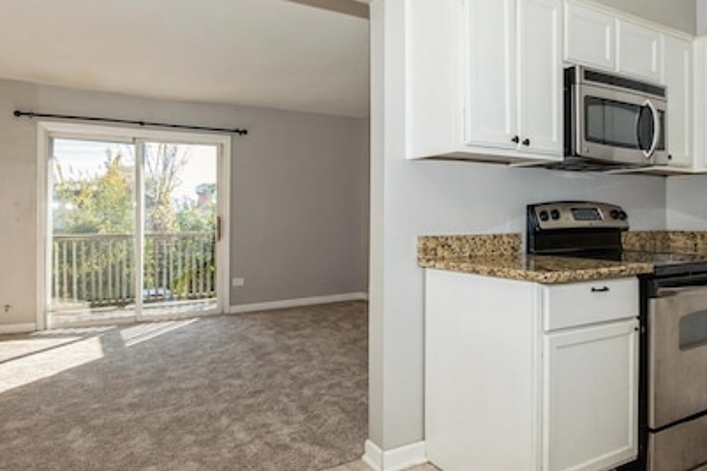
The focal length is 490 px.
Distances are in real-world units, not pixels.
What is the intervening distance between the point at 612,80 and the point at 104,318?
4992 millimetres

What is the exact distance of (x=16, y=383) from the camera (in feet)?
10.7

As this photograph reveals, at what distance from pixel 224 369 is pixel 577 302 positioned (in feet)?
8.77

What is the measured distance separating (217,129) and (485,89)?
4.10m

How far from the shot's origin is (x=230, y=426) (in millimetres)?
2716

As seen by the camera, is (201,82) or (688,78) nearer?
(688,78)

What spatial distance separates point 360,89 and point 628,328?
12.2 feet

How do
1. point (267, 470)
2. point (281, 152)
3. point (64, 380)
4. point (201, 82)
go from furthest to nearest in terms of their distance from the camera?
point (281, 152)
point (201, 82)
point (64, 380)
point (267, 470)

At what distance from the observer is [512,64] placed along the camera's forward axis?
84.5 inches

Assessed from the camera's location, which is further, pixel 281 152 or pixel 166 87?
pixel 281 152

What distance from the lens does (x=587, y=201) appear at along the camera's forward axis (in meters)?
2.90

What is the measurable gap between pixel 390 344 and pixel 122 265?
3948mm

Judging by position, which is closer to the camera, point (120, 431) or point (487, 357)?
point (487, 357)

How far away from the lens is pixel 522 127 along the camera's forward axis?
7.20ft

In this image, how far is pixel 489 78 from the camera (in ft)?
6.85

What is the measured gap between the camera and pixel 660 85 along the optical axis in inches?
108

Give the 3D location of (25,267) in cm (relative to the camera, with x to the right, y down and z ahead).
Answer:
(-322, 31, 461)

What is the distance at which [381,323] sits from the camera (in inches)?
89.3

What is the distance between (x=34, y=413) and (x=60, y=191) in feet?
9.09

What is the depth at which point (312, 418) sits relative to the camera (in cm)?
282

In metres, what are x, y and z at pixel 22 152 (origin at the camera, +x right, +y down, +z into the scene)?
(-3.24, -0.81, 4.55)

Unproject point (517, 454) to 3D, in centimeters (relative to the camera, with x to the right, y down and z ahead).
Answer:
(61, 82, 189)

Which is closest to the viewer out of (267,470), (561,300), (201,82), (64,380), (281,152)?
(561,300)
